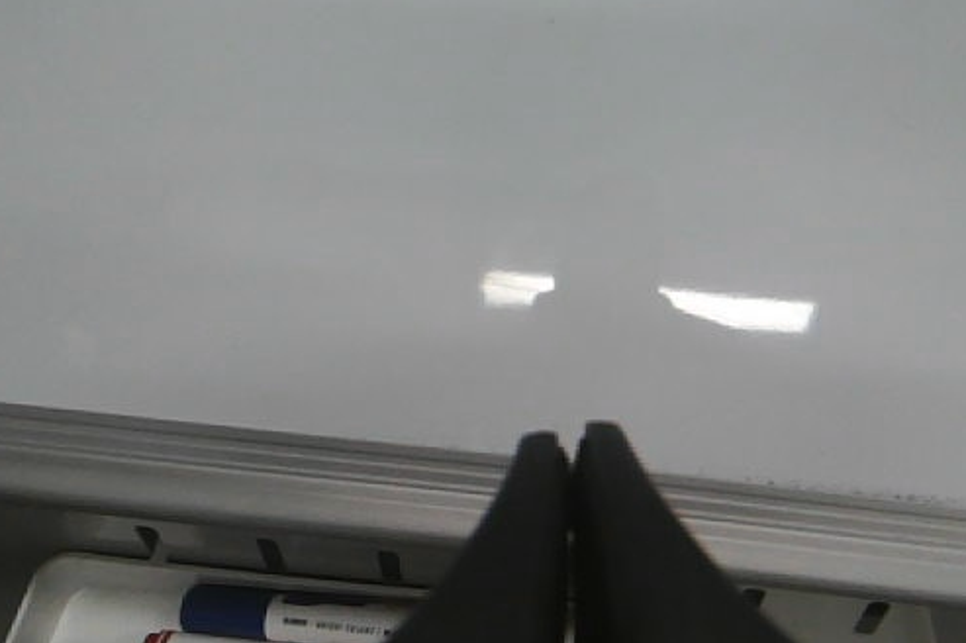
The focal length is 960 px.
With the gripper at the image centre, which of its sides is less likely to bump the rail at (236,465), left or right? right
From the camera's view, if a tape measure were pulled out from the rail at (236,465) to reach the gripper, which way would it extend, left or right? right
